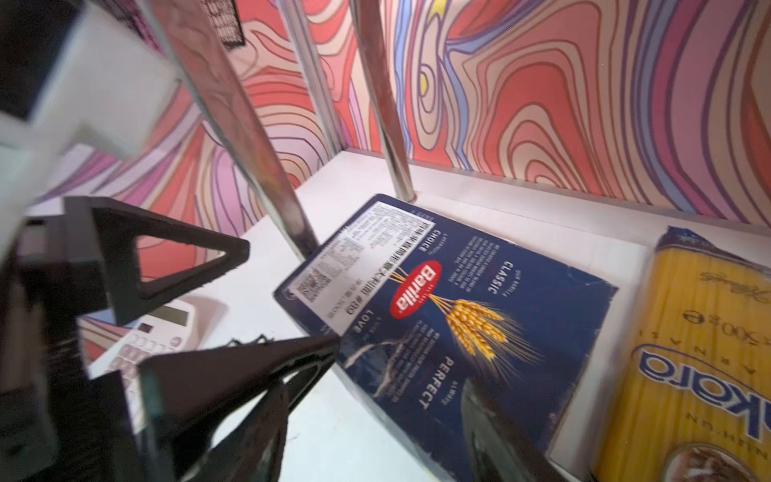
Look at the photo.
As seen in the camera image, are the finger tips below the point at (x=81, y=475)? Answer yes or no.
No.
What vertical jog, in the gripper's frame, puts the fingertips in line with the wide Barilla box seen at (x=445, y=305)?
Down by 1.5 inches.
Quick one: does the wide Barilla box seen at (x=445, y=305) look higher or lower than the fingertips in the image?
Higher.
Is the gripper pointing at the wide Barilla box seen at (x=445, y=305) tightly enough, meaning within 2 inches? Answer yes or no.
no
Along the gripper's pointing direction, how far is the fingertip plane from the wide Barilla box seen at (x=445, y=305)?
Roughly 3.7 inches.
